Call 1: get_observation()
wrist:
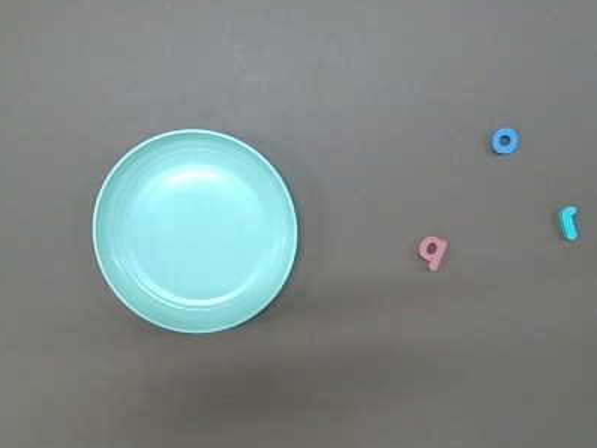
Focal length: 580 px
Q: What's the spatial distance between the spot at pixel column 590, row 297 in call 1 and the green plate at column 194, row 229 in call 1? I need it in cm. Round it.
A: 41
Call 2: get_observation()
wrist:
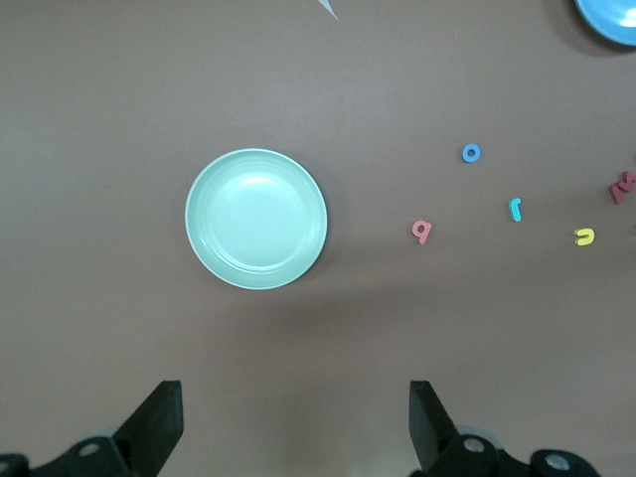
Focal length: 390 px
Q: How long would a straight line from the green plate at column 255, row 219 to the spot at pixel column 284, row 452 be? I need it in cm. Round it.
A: 39
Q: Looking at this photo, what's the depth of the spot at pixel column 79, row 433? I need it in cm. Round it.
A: 63
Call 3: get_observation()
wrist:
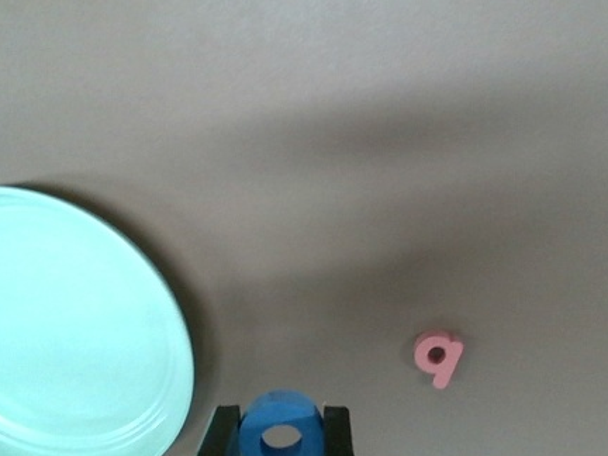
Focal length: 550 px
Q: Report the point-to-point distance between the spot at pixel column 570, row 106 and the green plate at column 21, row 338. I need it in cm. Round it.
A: 34
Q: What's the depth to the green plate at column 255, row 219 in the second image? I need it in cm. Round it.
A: 56
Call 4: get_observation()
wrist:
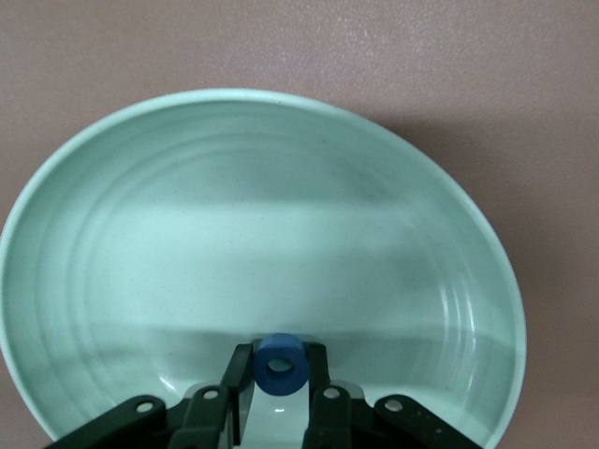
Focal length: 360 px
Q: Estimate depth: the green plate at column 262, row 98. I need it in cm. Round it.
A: 10
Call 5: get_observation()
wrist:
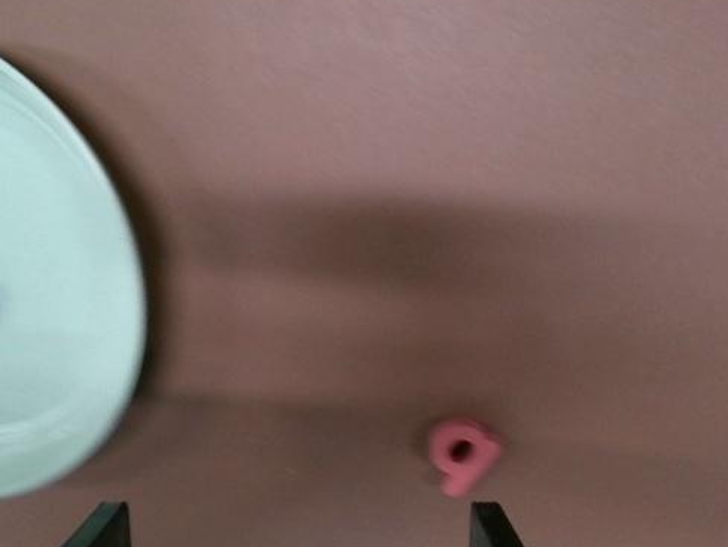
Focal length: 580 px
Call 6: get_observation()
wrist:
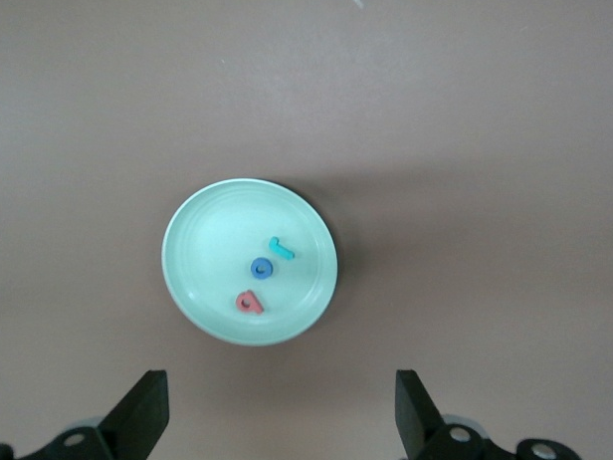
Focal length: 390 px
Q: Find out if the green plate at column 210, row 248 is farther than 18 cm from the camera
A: Yes.
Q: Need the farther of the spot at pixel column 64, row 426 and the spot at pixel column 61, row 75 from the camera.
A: spot at pixel column 64, row 426
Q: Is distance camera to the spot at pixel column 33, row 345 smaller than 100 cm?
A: Yes.
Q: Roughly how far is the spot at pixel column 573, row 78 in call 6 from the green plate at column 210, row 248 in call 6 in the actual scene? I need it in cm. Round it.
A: 42
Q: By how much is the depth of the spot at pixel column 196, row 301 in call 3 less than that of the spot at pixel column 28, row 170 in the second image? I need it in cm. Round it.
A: 23
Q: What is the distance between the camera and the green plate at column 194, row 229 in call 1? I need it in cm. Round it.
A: 58
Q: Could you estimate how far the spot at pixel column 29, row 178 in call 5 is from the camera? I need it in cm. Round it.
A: 22
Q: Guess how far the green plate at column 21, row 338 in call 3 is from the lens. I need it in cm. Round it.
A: 34
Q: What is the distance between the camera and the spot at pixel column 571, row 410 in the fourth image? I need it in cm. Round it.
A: 16
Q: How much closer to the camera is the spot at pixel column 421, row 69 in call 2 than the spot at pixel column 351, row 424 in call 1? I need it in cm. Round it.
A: 9
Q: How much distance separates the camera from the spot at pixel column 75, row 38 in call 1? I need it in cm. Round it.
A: 56
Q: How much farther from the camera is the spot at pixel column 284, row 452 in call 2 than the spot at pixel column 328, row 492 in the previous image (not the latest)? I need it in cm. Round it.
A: 37
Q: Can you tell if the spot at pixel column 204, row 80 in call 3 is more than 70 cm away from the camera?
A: No.
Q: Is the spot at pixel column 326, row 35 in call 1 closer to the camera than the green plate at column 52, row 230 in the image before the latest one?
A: No.
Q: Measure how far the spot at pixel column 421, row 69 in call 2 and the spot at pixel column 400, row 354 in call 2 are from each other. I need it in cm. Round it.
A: 42
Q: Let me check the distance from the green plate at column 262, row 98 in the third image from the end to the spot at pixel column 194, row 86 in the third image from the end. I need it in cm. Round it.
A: 4
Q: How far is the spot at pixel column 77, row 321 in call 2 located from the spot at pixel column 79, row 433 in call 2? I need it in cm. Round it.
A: 20
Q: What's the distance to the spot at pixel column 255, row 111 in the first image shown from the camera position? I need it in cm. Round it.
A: 57
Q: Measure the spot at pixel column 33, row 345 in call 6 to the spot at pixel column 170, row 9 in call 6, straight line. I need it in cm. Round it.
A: 45
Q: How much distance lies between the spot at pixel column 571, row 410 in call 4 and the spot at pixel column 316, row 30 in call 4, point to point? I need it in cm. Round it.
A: 19
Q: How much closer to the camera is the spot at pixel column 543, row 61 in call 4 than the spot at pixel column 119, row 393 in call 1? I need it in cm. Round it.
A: 48
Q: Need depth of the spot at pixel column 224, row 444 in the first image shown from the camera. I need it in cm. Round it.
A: 60
